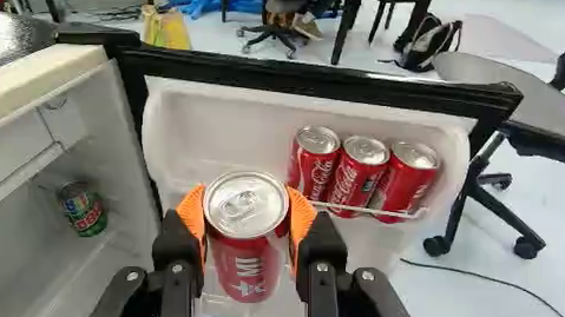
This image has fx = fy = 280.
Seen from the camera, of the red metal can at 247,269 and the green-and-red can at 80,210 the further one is the green-and-red can.
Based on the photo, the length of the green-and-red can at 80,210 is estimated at 11.6 cm.
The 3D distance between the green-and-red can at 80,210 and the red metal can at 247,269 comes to 46.0 cm.
